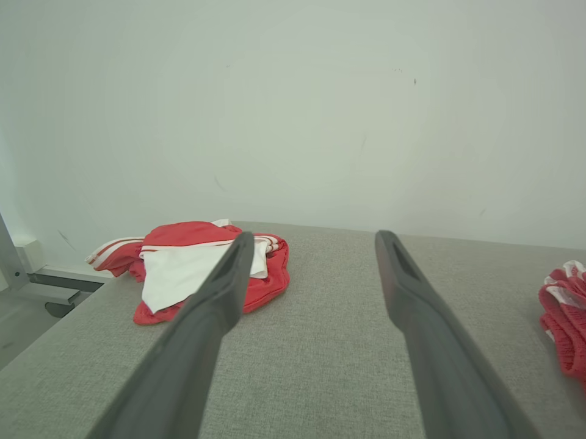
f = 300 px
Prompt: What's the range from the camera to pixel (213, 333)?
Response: about 0.074 m

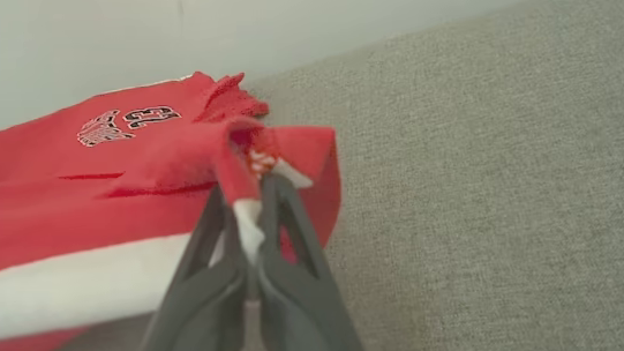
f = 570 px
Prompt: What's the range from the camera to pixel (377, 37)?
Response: about 0.477 m

